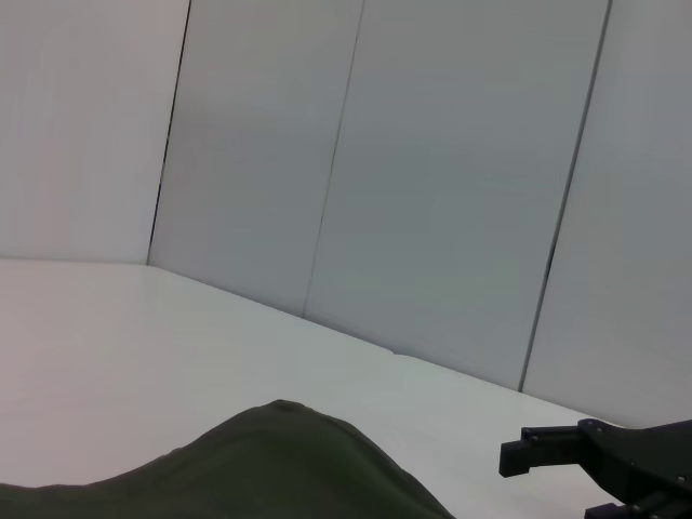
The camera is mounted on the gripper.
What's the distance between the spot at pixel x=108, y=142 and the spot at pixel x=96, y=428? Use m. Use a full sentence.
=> Taking depth into account, the spot at pixel x=108, y=142 and the spot at pixel x=96, y=428 are 0.756 m apart.
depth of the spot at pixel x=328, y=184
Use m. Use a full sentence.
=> Measured from the camera, the spot at pixel x=328, y=184 is 1.032 m away.
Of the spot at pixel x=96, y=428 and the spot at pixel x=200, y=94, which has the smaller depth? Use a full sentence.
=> Comparing the spot at pixel x=96, y=428 and the spot at pixel x=200, y=94, the smaller distance from the camera belongs to the spot at pixel x=96, y=428.
